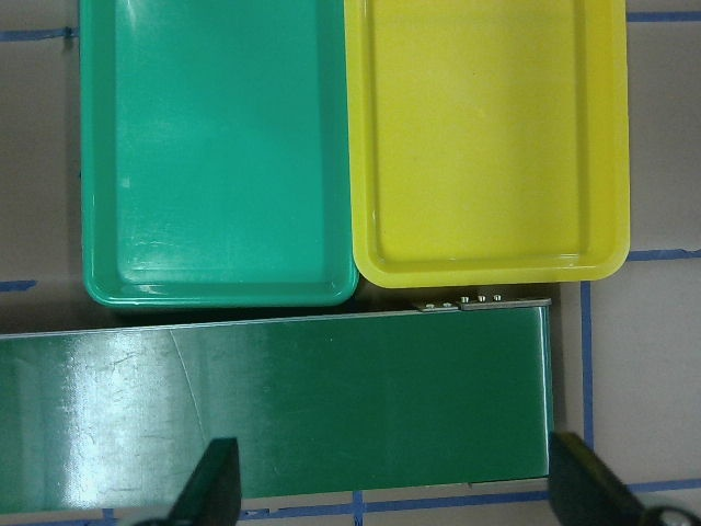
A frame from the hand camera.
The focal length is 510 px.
<question>can u tell if the green tray @ (x=217, y=202) is left or right of gripper
A) left B) right</question>
<answer>A</answer>
<question>how far in front of the tool tip is the yellow tray @ (x=487, y=104), along the approach
A) 36.1 centimeters B) 22.6 centimeters</question>
<answer>A</answer>
<question>As seen by the hand camera, should the hand move up or down to line up on the yellow tray @ (x=487, y=104)?
A) up B) down</question>
<answer>A</answer>
<question>How far is the yellow tray @ (x=487, y=104) laterally from where the fingertips are?
A) left by 12.1 centimeters B) right by 12.1 centimeters</question>
<answer>B</answer>
<question>The green tray @ (x=217, y=202): how far in front of the fingers, along the direction the hand points?
A) 74.3 centimeters B) 50.4 centimeters C) 34.2 centimeters</question>
<answer>C</answer>
